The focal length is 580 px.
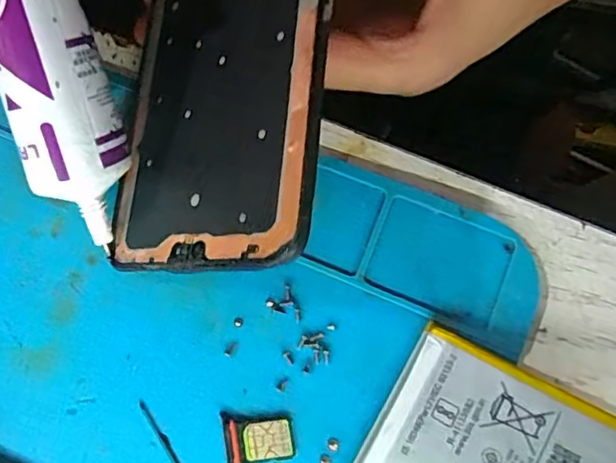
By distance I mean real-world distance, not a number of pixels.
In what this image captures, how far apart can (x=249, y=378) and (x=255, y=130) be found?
0.070 meters

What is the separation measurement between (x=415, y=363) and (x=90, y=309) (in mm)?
91

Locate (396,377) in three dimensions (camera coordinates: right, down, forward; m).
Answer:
(0.022, 0.039, 0.166)

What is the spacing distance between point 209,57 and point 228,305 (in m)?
0.069

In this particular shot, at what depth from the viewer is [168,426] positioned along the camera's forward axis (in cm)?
15.6

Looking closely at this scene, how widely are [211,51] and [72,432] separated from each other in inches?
4.34

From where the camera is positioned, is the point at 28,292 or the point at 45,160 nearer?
the point at 45,160

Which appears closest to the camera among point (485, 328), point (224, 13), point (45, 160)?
point (45, 160)

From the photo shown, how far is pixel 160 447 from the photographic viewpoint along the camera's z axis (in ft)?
0.506

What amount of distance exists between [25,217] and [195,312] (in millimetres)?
59

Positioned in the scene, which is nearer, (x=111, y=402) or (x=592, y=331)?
(x=111, y=402)

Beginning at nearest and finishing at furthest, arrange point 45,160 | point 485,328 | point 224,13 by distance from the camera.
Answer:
1. point 45,160
2. point 224,13
3. point 485,328

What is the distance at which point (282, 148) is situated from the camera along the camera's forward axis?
0.418 ft

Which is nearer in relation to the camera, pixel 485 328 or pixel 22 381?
pixel 22 381

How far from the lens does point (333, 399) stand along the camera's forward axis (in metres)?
0.164

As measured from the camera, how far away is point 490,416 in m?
0.159

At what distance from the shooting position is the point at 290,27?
135 mm

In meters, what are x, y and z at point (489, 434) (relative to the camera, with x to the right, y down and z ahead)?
(0.042, 0.049, 0.158)

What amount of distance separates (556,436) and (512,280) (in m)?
0.041

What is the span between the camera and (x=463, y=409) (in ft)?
0.527

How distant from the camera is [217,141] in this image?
14.3 cm

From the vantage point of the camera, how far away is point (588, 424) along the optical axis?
0.514 ft

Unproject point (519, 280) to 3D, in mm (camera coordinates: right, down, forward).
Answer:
(56, 13, 178)
